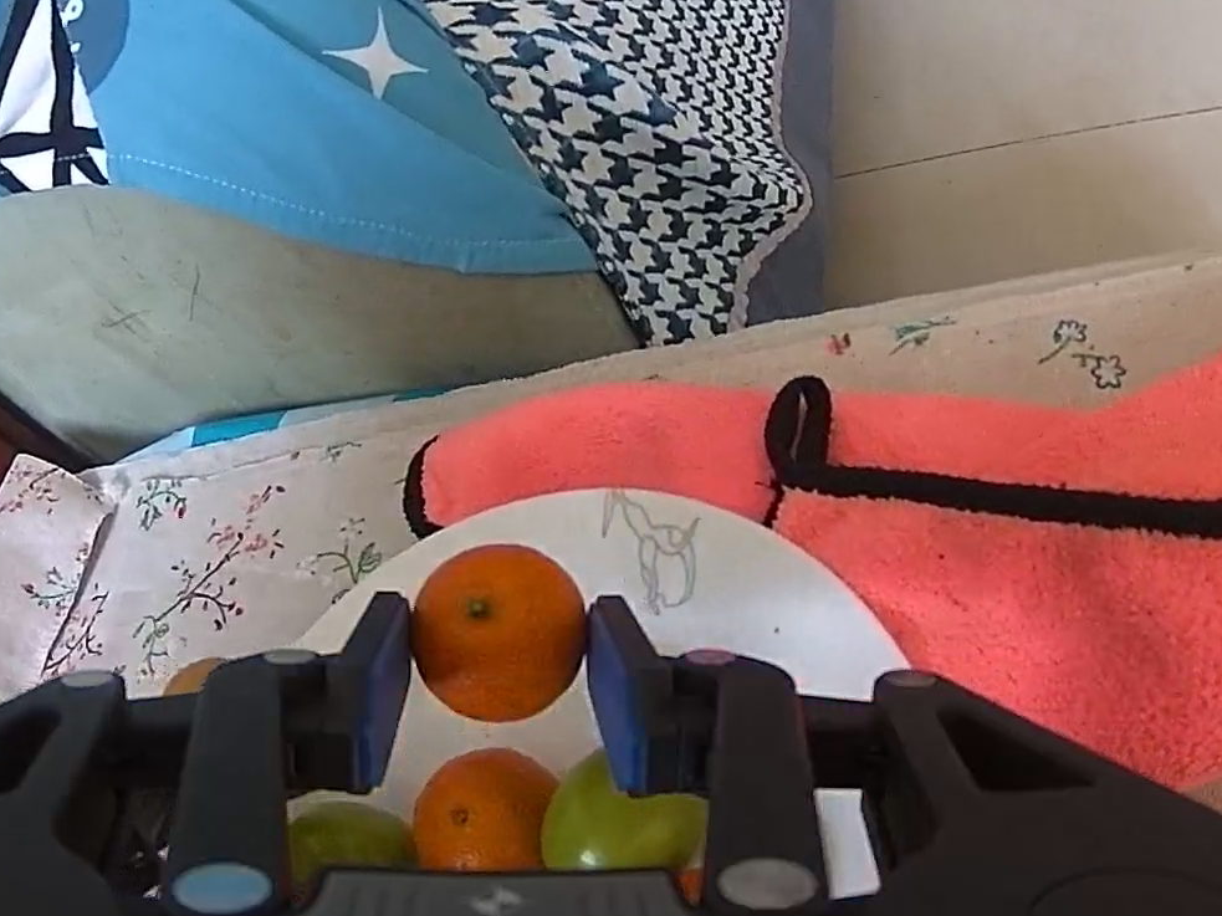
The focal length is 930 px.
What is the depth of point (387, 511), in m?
0.311
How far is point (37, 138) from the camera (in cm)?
28.2
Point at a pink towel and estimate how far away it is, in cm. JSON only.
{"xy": [1179, 574], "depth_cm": 11.5}
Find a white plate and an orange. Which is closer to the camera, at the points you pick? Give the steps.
White plate: at (702, 574), depth ~ 19.4 cm
Orange: at (495, 625), depth ~ 13.1 cm
Compare the depths: 13.1 < 19.4
Answer: orange
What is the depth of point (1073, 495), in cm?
13.5
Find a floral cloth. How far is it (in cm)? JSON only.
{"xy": [226, 547], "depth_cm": 34.6}
